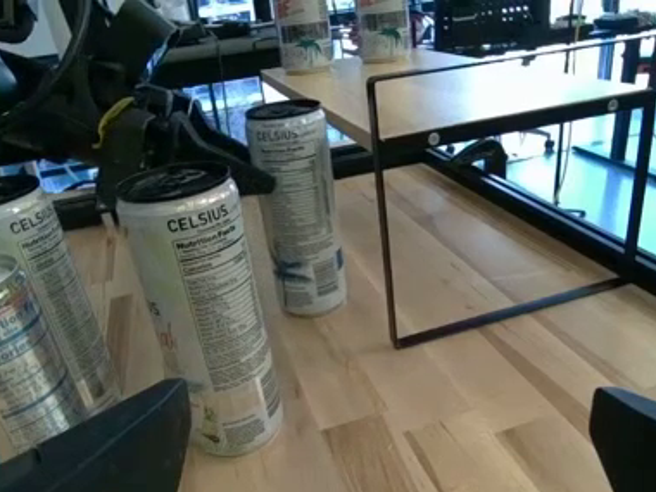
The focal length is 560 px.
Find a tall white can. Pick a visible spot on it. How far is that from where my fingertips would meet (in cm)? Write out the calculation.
Where the fingertips would meet: pixel (404, 408), depth: about 10.9 cm
Tall white can: pixel (299, 50), depth: about 58.8 cm
Ahead = object depth - fingertip depth = 58.8 - 10.9 = 47.9 cm
Right of the fingertips: about -6.4 cm
Down from the fingertips: about -29.5 cm
Distance = sqrt(ahead^2 + right^2 + down^2) = sqrt(47.9^2 + (-6.4)^2 + (-29.5)^2) = 56.6 cm
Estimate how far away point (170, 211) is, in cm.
24.0
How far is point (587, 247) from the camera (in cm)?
48.6
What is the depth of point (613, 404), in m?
0.10
